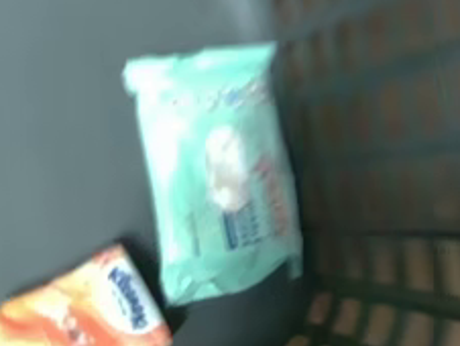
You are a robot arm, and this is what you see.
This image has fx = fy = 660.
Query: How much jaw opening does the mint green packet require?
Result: The real width of the mint green packet is roughly 3.1 inches.
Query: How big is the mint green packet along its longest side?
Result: The overall length of the mint green packet works out to 5.0 inches.
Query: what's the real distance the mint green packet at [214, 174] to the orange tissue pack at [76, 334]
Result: Measured point to point, the mint green packet and the orange tissue pack are 4.0 inches apart.
